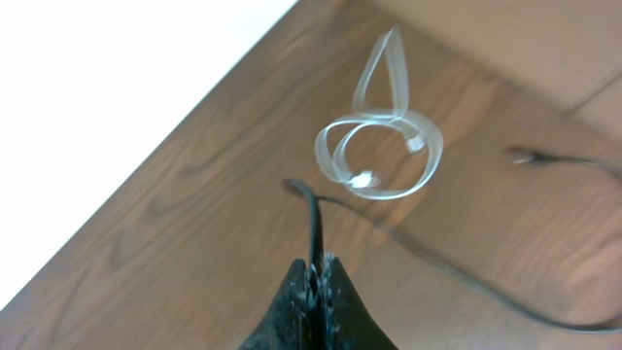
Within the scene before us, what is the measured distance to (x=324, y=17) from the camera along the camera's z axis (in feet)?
1.623

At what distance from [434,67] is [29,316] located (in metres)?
0.698

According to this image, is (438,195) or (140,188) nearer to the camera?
(438,195)

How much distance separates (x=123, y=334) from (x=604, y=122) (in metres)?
0.659

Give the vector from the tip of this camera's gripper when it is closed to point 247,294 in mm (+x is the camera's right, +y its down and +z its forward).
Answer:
(-78, 121, 312)

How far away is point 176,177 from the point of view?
479mm

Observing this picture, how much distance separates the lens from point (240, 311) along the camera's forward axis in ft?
1.321

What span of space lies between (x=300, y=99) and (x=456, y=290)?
0.319 metres

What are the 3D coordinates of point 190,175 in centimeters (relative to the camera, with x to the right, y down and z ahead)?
(-17.8, 0.3, 47.5)

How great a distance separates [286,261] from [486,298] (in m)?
0.234

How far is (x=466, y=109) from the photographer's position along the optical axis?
0.403 metres

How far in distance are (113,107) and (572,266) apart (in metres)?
0.576

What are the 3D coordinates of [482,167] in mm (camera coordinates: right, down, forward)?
(211, -7, 380)

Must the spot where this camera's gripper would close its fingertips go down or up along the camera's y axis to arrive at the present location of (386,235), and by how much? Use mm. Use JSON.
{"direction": "down", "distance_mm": 41}

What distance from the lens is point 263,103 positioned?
0.479 meters

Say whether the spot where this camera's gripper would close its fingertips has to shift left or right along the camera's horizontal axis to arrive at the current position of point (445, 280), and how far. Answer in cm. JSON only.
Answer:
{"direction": "right", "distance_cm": 15.7}

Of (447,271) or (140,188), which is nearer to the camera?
(447,271)

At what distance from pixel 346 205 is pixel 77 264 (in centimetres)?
42.2

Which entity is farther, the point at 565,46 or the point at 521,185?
the point at 521,185

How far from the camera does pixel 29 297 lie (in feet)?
1.584

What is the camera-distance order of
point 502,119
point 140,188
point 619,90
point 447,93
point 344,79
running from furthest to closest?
point 140,188 > point 344,79 > point 447,93 > point 502,119 > point 619,90

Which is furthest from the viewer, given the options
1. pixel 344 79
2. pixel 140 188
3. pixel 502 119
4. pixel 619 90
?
pixel 140 188

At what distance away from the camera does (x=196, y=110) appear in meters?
0.505

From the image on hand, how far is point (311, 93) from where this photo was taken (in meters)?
0.463

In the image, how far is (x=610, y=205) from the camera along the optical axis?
339 millimetres

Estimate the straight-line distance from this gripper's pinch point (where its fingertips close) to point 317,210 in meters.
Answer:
0.320

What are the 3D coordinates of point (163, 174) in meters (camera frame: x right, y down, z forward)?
(-0.223, 0.001, 0.487)
